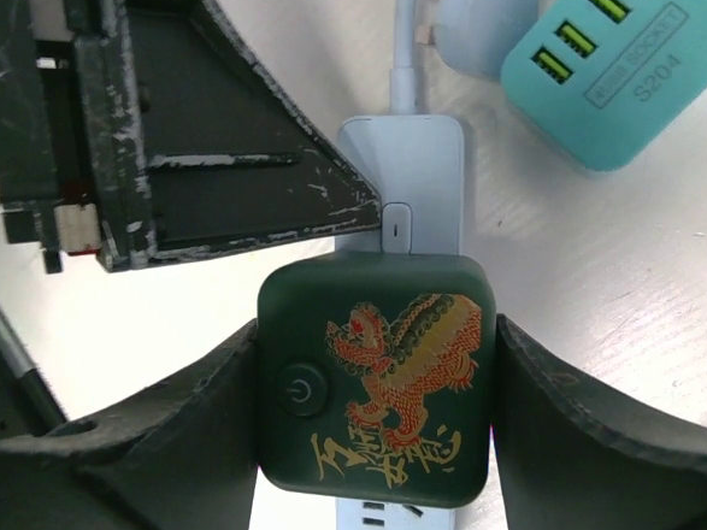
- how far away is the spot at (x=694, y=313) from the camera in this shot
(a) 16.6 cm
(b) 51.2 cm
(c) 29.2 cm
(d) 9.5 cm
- (a) 16.6 cm
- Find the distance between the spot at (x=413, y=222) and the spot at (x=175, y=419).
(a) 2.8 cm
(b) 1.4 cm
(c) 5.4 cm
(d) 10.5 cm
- (d) 10.5 cm
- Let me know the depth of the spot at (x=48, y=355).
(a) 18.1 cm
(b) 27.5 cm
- (b) 27.5 cm
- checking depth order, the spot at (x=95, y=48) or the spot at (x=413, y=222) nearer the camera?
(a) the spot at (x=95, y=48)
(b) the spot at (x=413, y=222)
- (a) the spot at (x=95, y=48)
